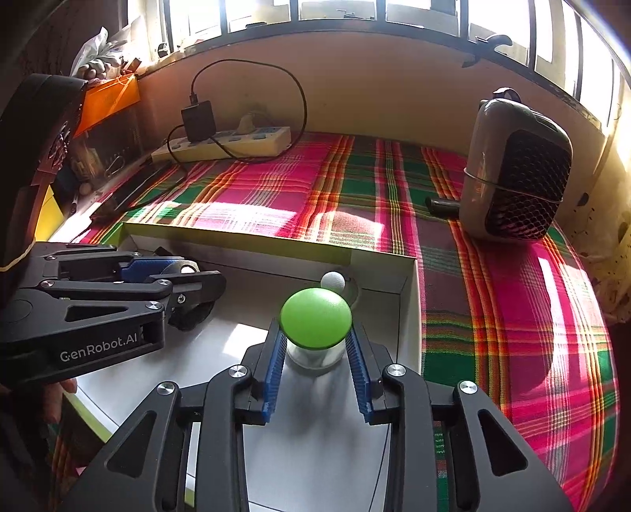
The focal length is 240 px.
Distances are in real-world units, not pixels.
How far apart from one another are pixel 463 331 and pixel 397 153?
288mm

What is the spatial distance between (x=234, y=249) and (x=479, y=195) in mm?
196

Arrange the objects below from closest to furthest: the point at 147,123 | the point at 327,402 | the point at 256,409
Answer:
the point at 256,409 → the point at 327,402 → the point at 147,123

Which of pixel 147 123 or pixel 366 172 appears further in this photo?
pixel 147 123

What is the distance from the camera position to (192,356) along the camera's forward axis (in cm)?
12.8

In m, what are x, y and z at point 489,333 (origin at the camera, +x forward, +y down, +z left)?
(0.129, 0.047, -0.120)

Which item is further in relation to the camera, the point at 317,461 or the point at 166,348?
the point at 166,348

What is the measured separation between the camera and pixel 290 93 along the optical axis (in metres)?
0.346

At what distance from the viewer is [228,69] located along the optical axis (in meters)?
0.319

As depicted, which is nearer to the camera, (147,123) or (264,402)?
(264,402)

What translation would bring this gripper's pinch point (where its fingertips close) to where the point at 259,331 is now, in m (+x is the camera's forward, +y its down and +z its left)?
(0.010, 0.004, 0.034)

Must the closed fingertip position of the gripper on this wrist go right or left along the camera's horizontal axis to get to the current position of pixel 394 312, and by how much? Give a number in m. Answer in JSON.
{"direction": "right", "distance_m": 0.049}

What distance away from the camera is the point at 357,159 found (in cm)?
30.4

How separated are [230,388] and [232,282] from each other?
0.105m

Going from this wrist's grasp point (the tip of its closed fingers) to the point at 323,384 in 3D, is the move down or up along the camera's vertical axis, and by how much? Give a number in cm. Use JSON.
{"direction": "down", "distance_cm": 2.7}

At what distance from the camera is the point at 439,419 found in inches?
2.37

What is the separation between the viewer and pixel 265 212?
22.1 cm

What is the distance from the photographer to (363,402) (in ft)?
0.234

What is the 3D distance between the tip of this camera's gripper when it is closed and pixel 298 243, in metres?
0.051

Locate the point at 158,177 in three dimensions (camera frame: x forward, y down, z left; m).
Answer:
(0.313, -0.139, 0.248)

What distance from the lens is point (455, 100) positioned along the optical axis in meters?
0.278

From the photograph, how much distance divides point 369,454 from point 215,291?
0.130 metres

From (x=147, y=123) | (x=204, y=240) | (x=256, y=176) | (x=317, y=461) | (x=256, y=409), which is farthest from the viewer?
(x=147, y=123)

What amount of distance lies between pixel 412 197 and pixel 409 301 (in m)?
0.156

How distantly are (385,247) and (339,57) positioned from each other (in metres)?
0.333

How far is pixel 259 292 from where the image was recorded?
0.157 metres

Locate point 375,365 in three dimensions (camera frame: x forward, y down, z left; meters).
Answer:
(0.080, 0.036, -0.022)
